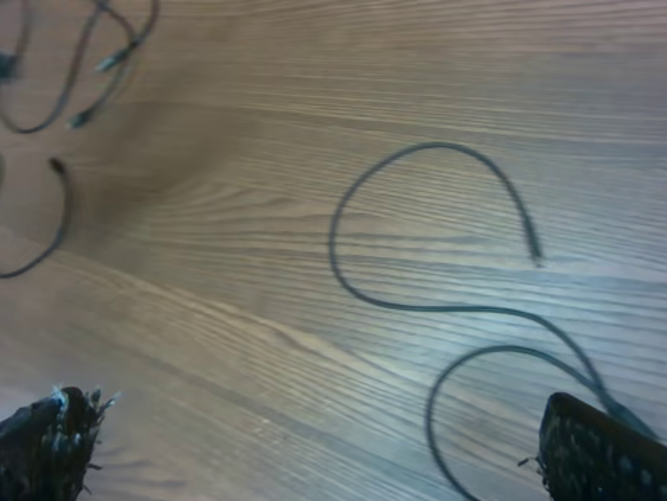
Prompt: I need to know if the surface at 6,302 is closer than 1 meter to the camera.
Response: yes

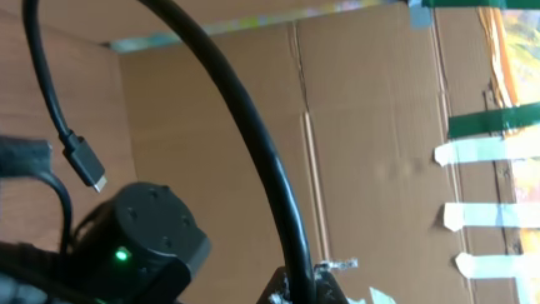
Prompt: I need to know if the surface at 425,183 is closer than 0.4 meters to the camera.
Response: no

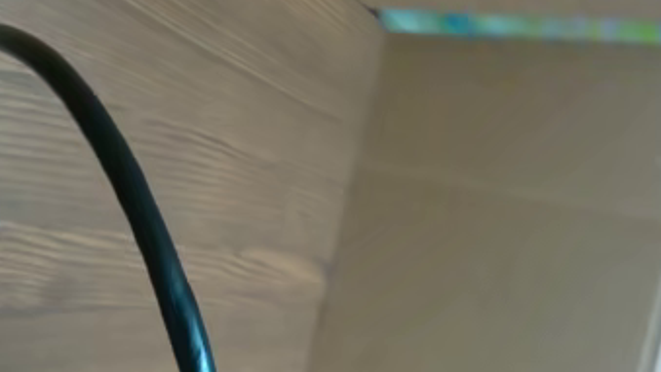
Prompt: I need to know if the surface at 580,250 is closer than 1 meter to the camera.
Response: yes

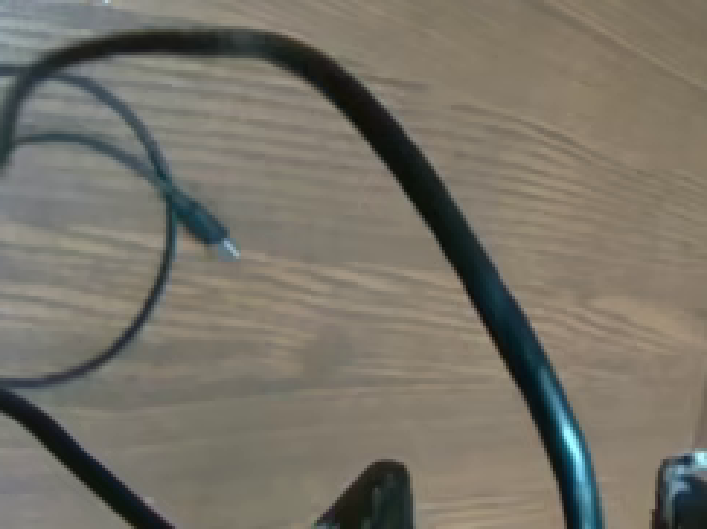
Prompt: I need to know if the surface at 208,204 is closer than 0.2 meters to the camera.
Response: no

